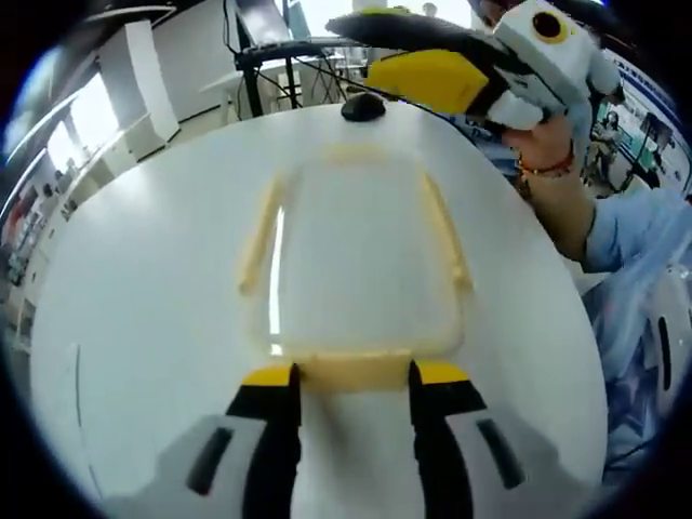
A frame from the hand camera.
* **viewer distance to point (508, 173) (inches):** 18.8
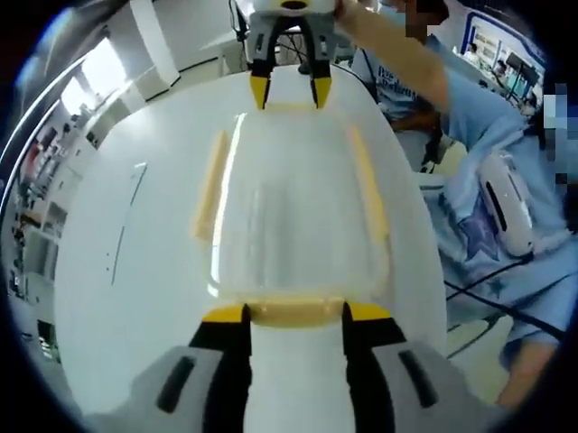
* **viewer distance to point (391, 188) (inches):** 10.6
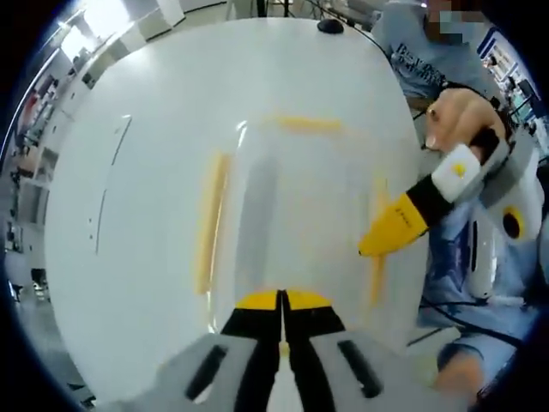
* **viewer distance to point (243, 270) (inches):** 7.9
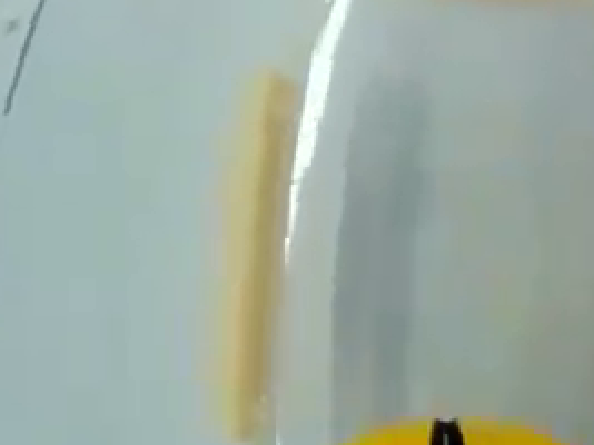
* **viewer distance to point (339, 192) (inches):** 8.7
